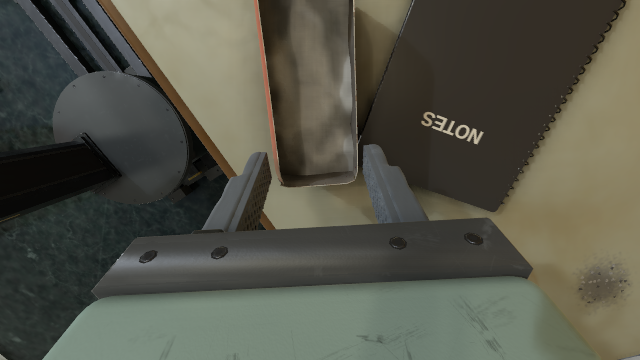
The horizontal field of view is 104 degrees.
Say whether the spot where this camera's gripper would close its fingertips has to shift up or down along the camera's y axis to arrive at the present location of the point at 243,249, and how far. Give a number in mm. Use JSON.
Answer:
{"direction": "down", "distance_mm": 32}

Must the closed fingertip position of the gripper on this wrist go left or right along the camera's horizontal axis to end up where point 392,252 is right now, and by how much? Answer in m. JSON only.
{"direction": "right", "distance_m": 0.022}

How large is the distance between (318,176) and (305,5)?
11.8 cm

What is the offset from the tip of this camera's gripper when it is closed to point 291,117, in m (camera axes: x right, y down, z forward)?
(-0.019, -0.036, 0.029)

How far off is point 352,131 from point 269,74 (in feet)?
0.244

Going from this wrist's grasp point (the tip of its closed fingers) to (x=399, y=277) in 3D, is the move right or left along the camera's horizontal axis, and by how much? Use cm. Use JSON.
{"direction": "right", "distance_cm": 2.2}

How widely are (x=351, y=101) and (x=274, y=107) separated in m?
0.057

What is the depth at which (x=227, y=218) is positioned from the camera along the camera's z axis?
104 mm

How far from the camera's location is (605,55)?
8.36 inches

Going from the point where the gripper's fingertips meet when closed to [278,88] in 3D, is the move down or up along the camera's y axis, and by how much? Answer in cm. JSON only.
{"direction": "up", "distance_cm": 5.4}

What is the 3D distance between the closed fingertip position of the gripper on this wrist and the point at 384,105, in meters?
0.094

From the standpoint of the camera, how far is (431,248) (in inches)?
2.67

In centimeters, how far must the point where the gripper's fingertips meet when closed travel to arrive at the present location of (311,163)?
3.9

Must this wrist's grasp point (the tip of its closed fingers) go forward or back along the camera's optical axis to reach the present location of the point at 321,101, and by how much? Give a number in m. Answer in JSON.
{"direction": "forward", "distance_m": 0.024}

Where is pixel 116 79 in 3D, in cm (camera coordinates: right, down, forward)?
(-59.1, -29.2, 73.4)

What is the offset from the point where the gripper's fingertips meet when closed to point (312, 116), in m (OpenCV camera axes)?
(-0.003, -0.037, 0.030)

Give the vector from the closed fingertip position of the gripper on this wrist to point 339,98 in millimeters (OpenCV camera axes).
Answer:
(17, -49, 24)

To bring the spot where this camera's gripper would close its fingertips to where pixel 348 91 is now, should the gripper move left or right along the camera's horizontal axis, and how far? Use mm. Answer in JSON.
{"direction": "right", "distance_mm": 23}

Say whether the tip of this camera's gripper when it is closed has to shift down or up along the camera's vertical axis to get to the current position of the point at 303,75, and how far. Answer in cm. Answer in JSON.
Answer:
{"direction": "up", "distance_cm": 6.6}

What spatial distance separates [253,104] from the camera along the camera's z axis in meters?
0.229
